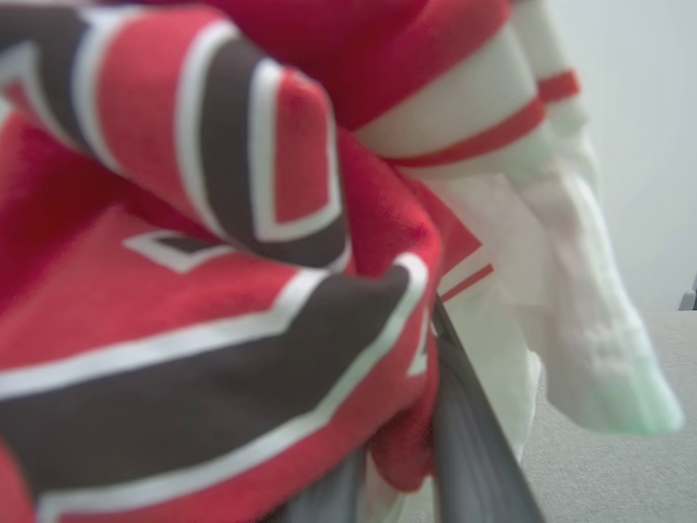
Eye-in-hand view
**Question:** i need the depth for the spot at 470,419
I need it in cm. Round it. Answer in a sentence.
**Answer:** The spot at 470,419 is at a depth of 6 centimeters.

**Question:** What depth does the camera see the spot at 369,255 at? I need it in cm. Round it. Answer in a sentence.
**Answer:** The distance from the camera to the spot at 369,255 is 7 centimeters.

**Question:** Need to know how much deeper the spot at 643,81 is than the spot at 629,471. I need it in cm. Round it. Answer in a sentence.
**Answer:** The depth gap between the spot at 629,471 and the farther spot at 643,81 is 51 centimeters.

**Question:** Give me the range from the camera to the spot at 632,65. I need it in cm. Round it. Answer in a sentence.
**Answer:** From where the picture was taken, the spot at 632,65 is about 78 centimeters away.

